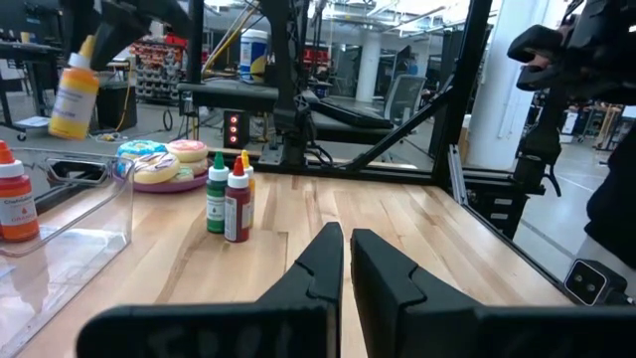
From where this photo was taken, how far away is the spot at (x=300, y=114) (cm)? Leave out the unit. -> 72.7
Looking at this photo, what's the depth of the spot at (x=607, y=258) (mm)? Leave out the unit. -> 442
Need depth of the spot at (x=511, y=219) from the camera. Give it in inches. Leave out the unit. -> 39.4
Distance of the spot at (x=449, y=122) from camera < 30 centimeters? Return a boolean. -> False
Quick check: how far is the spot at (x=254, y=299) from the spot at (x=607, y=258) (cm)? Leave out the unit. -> 48.0
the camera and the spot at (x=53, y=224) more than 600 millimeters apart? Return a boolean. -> False
